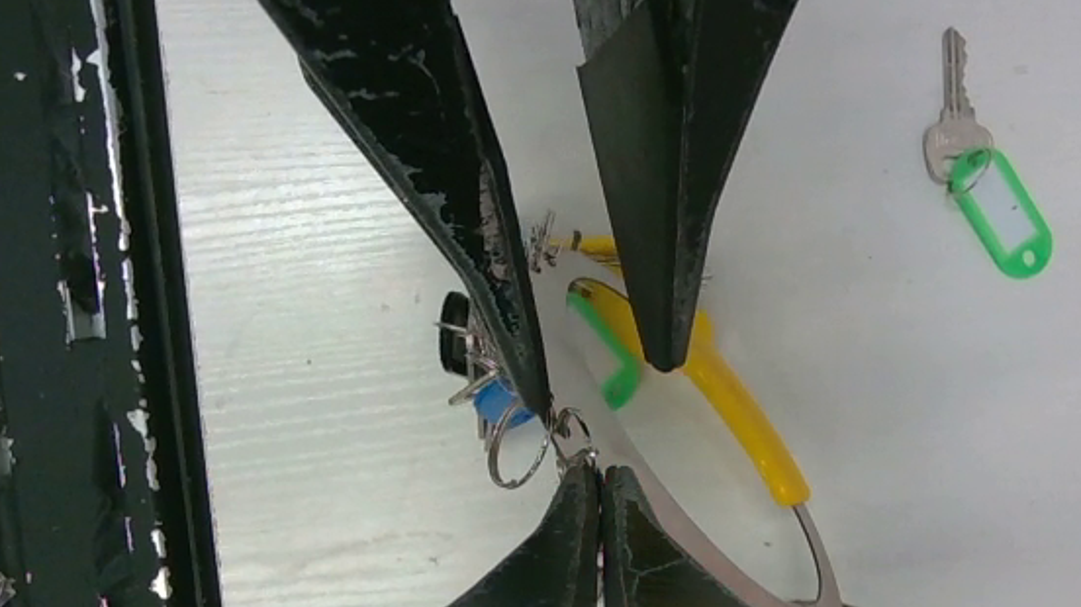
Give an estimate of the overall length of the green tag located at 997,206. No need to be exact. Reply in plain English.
The length of the green tag located at 997,206 is about 5 centimeters.
